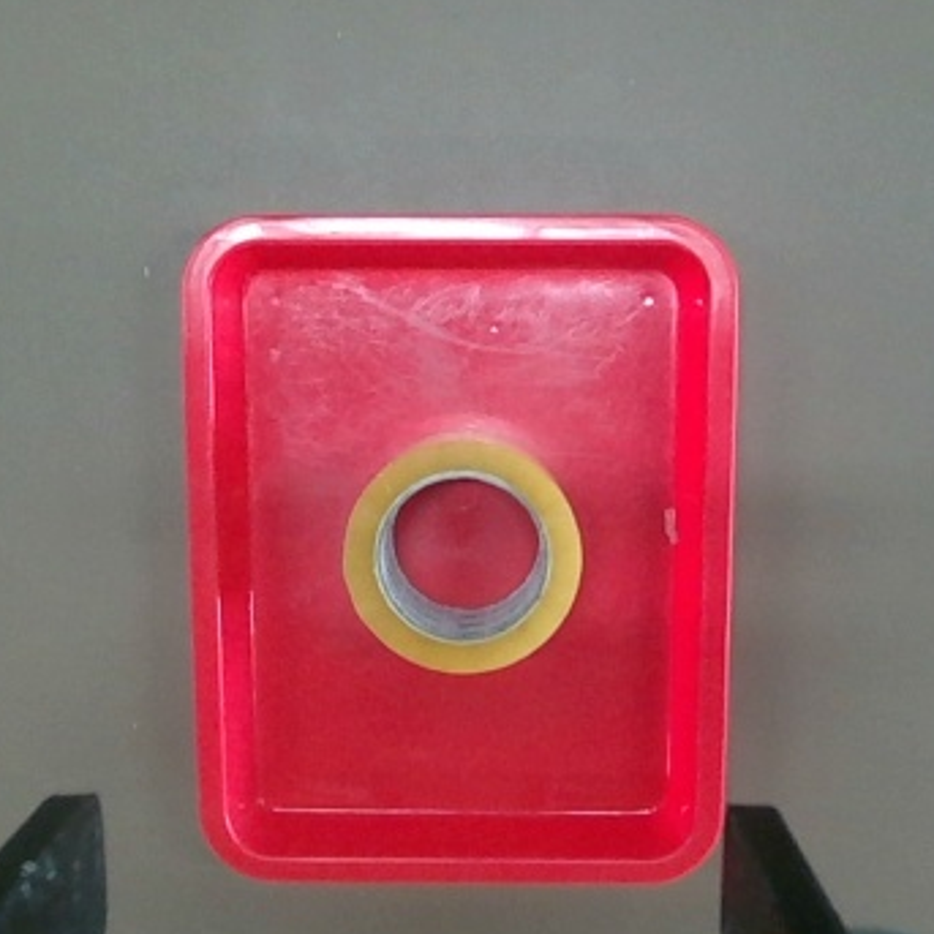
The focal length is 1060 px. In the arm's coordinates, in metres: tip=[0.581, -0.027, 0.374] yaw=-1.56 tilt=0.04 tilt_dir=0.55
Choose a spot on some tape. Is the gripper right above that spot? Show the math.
Tape: at (461, 554)
Going straight down, the gripper lands at: (478, 500)
Gap right in the picture ≈ -0.009 m
Gap up in the picture ≈ -0.028 m
Picture right, in the arm's axes = (cos(yaw), sin(yaw)) = (cos(-1.56), sin(-1.56)) = (0.011, -1.000)
Picture up, in the arm's axes = (-sin(yaw), cos(yaw)) = (1.000, 0.011)
Move = gap right × picture right + gap up × picture up = -0.009 × (0.011, -1.000) + (-0.028) × (1.000, 0.011) = (-0.028, 0.009) m
Goal = tip + move = (0.581, -0.027) + (-0.028, 0.009) = (0.553, -0.018) m
Distance to move = √((-0.028)² + 0.009²) = 0.029 m
Lined up (within 0.02 m)? 0.029 ≥ 0.02, so no
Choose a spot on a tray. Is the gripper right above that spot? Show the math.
Tray: at (246, 712)
Going straight down, the gripper lands at: (478, 500)
Gap right in the picture ≈ -0.122 m
Gap up in the picture ≈ -0.109 m
Picture right, in the arm's axes = (cos(yaw), sin(yaw)) = (cos(-1.56), sin(-1.56)) = (0.011, -1.000)
Picture up, in the arm's axes = (-sin(yaw), cos(yaw)) = (1.000, 0.011)
Move = gap right × picture right + gap up × picture up = -0.122 × (0.011, -1.000) + (-0.109) × (1.000, 0.011) = (-0.110, 0.121) m
Goal = tip + move = (0.581, -0.027) + (-0.110, 0.121) = (0.471, 0.094) m
Distance to move = √((-0.110)² + 0.121²) = 0.164 m
Lined up (within 0.02 m)? 0.164 ≥ 0.02, so no
